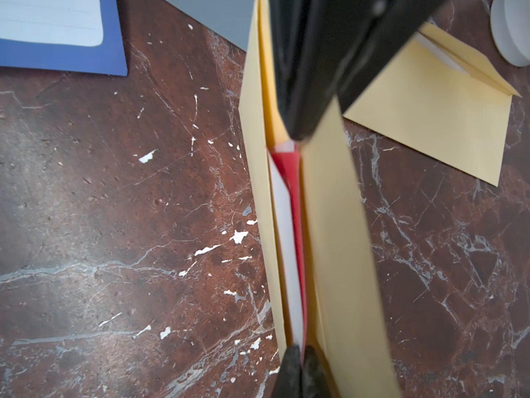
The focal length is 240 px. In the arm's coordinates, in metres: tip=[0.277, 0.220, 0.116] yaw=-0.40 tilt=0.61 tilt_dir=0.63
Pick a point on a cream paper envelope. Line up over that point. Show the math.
Cream paper envelope: at (441, 108)
Going straight down, the gripper lands at: (255, 291)
Gap right in the picture ≈ 0.193 m
Gap up in the picture ≈ 0.168 m
Picture right, in the arm's axes = (cos(yaw), sin(yaw)) = (cos(-0.40), sin(-0.40)) = (0.921, -0.389)
Picture up, in the arm's axes = (-sin(yaw), cos(yaw)) = (0.389, 0.921)
Move = gap right * picture right + gap up * picture up = 0.193 * (0.921, -0.389) + 0.168 * (0.389, 0.921) = (0.243, 0.080) m
New position = tip + move = (0.277, 0.220) + (0.243, 0.080) = (0.520, 0.300) m
Length of the move = sqrt(0.243^2 + 0.080^2) = 0.256 m
Already lined up (within 0.02 m)? 0.256 >= 0.02, so no
